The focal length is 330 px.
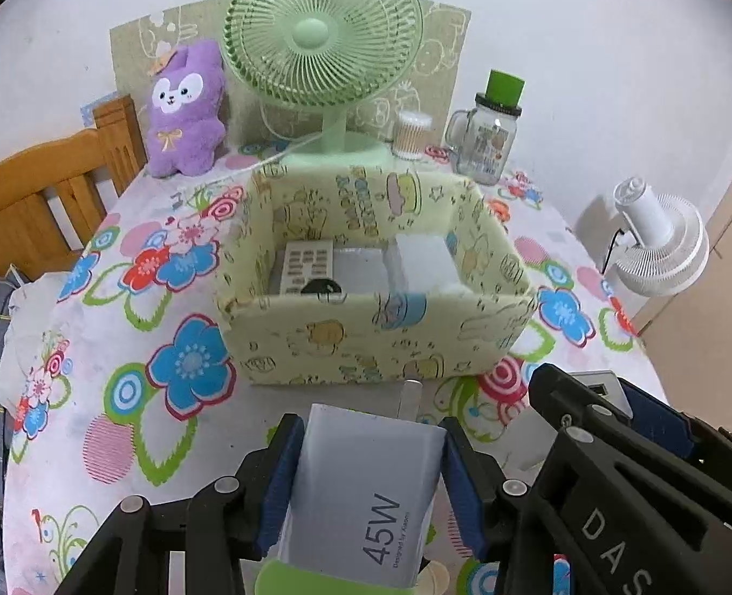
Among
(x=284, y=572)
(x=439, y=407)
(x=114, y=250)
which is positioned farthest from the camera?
(x=114, y=250)

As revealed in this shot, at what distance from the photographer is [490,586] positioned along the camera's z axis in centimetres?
14.8

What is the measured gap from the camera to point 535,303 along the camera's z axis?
0.620ft

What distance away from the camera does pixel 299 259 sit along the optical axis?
28.8 centimetres

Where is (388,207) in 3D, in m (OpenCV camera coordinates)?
(0.020, -0.083, 0.296)

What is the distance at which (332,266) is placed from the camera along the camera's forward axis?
0.932ft

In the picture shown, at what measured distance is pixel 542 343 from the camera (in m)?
0.290

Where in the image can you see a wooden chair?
(40,196)

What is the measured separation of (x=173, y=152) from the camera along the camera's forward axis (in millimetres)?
405

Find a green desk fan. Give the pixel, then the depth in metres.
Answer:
(323,56), 0.270 metres

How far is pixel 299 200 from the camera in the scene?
0.926 ft

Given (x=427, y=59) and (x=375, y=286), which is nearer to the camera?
(x=375, y=286)

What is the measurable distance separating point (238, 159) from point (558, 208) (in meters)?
0.726

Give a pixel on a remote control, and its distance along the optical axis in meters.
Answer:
(307,272), 0.279 meters

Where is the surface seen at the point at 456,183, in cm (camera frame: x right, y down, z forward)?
(8.2, -10.6, 28.6)

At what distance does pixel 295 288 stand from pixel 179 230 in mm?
205

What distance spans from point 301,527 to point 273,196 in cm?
25.9

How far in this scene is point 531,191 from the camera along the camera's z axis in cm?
51.1

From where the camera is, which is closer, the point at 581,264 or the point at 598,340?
the point at 598,340

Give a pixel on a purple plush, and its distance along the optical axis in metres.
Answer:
(186, 110), 0.376 metres

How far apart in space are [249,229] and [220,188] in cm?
25.0

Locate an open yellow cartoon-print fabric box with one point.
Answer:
[364, 337]

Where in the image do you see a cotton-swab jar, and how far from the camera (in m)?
(410, 134), 0.484 m
